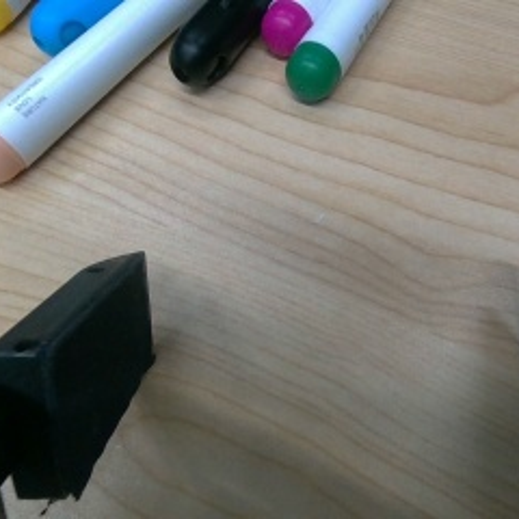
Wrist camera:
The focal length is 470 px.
Prompt: If the black cap @ (x=210, y=42) tows the green cap @ (x=314, y=70) behind it, which way is the pair heading in the image, right or left?
Options: right | left
Response: left

Prompt: Exchanging the green cap @ (x=314, y=70) with the black cap @ (x=210, y=42), does the black cap @ (x=210, y=42) travel toward the image's left or right side?
Options: left | right
Response: right

